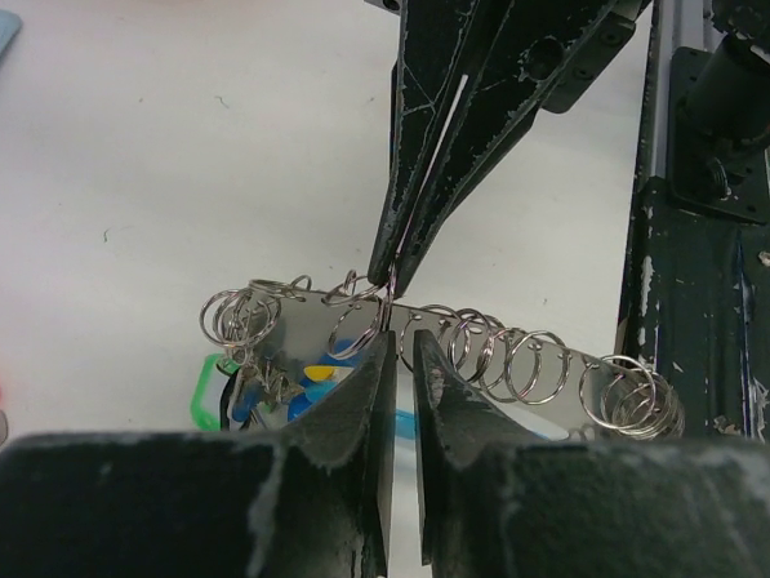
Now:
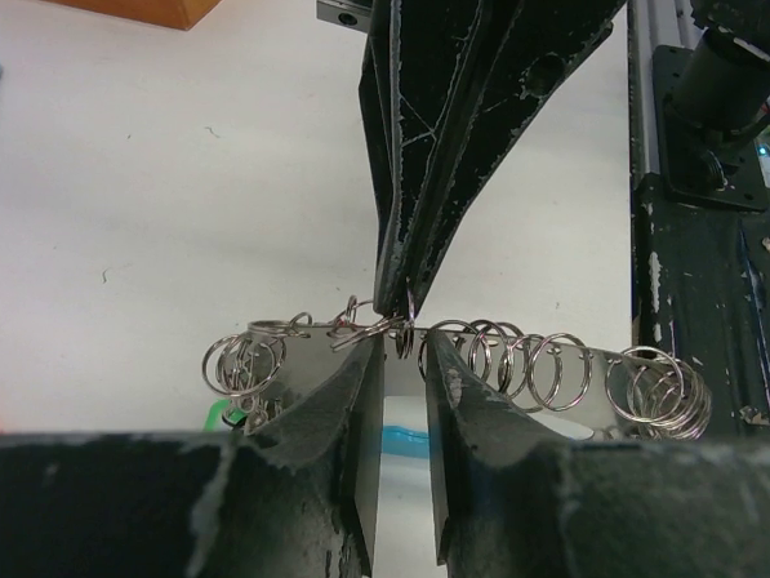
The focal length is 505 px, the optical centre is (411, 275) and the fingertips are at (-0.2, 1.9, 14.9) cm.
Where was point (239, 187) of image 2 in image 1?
[244, 159]
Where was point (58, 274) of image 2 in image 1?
[61, 231]
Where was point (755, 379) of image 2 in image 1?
[733, 391]
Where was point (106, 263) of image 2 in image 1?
[108, 224]
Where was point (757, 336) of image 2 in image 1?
[741, 348]
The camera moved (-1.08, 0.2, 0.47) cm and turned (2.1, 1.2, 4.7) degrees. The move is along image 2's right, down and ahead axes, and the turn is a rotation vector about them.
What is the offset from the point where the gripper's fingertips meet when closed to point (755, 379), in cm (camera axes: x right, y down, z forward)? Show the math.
In image 1: (733, 391)
Lens distortion: small
Corrected for the turn = (733, 391) rotated by (-2.1, -1.2, -4.7) degrees = (730, 383)
Disparity in x = 730 - 755 = -25 px
Pixels from centre = 730 - 411 = 319 px
Depth = (focal length * move right - pixels from centre * move ahead) / disparity = (505 * (-1.08) - 319 * 0.47) / (-25) = (-545.4 - 149.93) / (-25) = -695.33 / (-25) = 27.8 cm
Right of the camera ≈ 19.2 cm
Down from the camera ≈ 5.9 cm
From the fingertips = (right, down, depth) - fingertips = (19.2, 5.9, 27.8) - (-0.2, 1.9, 14.9) = (19.4, 4.0, 12.9) cm
Between the fingers? no
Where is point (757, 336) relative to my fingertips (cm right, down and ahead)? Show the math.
In image 1: (741, 348)
Lens distortion: small
Corrected for the turn = (741, 348) rotated by (-2.1, -1.2, -4.7) degrees = (733, 339)
Disparity in x = 733 - 757 = -24 px
Pixels from centre = 733 - 411 = 322 px
Depth = (focal length * move right - pixels from centre * move ahead) / disparity = (505 * (-1.08) - 322 * 0.47) / (-24) = (-545.4 - 151.34) / (-24) = -696.74 / (-24) = 29.0 cm
Right of the camera ≈ 20.2 cm
Down from the camera ≈ 3.6 cm
From the fingertips = (right, down, depth) - fingertips = (20.2, 3.6, 29.0) - (-0.2, 1.9, 14.9) = (20.4, 1.7, 14.1) cm
Between the fingers? no
